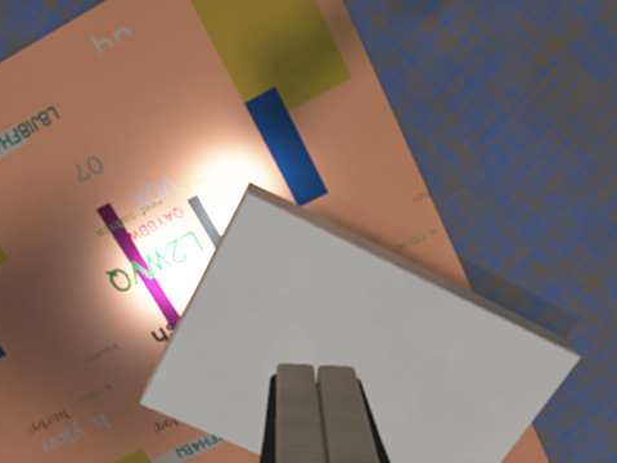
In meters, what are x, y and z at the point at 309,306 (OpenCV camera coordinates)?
(0.000, 0.034, 0.250)

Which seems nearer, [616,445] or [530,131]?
[530,131]

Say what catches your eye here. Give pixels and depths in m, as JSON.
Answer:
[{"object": "box", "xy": [363, 315], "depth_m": 0.253}]

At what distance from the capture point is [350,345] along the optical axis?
257mm

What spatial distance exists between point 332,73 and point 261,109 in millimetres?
35

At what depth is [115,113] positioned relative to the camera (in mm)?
241

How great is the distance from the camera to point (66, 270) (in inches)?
10.26

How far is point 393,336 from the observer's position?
0.257 meters

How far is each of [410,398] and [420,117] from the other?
0.132 m

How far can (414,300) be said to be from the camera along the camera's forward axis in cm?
25.2

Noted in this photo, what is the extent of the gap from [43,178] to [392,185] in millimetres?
163

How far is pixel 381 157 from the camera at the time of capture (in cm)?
25.6

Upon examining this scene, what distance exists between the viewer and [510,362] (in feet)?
0.869

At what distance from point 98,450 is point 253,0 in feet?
0.800

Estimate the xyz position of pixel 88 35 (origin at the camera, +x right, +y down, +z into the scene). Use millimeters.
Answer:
(-95, -85, 230)

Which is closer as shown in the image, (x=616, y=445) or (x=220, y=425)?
(x=220, y=425)

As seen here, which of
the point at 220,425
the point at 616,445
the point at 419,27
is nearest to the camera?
the point at 419,27

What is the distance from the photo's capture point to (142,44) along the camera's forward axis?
233mm
